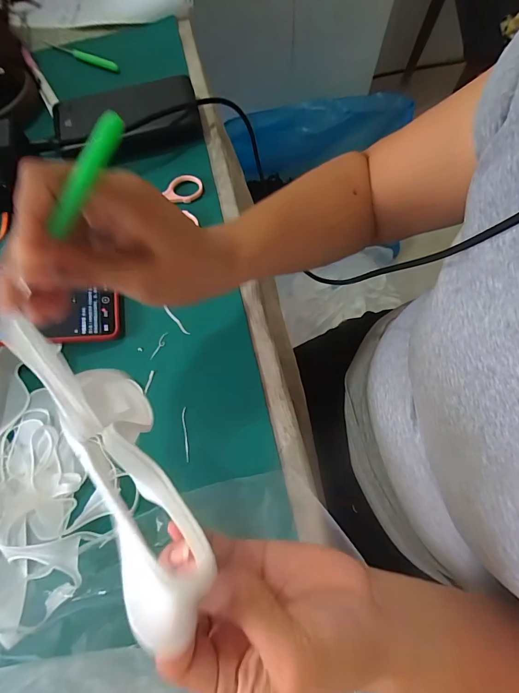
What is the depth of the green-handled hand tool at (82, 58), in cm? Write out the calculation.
Edges: (50, 46), (120, 69)
Actual size across the line of sight ≈ 8.7 cm
Apparent size = √((120 - 50)² + (69 - 46)²) = 74 px
Focal length ≈ 350 px
Distance from the camera = focal length · actual size / apparent size = 350 · 8.7 / 74 = 41.1 cm
